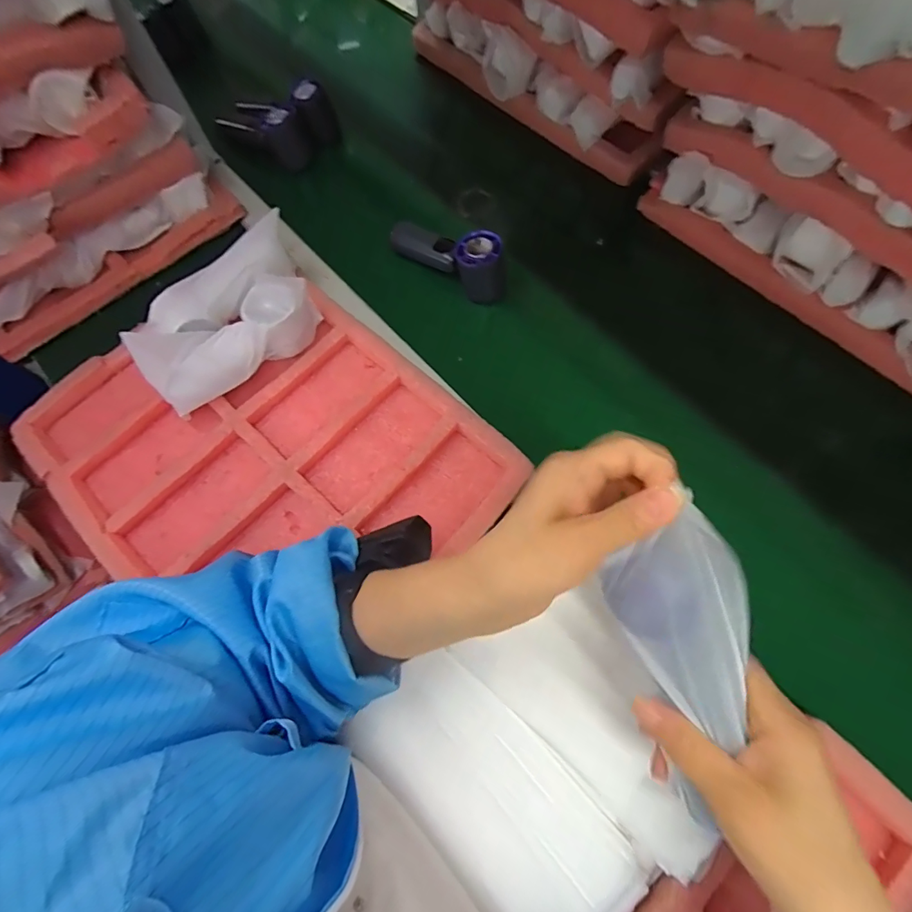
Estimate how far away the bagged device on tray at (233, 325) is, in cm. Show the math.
Endpoints: (147, 381), (295, 270)
Actual span ≈ 19.5 cm
Span in pixels = √((295 - 147)² + (381 - 270)²) = 185 px
Focal length ≈ 440 px
Depth = focal length × actual span / span in pixels = 440 × 19.5 / 185 = 46.4 cm
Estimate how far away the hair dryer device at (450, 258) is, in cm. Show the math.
Endpoints: (392, 247), (504, 258)
Actual span ≈ 13.4 cm
Span in pixels = √((504 - 392)² + (258 - 247)²) = 113 px
Depth = focal length × actual span / span in pixels = 440 × 13.4 / 113 = 52.2 cm
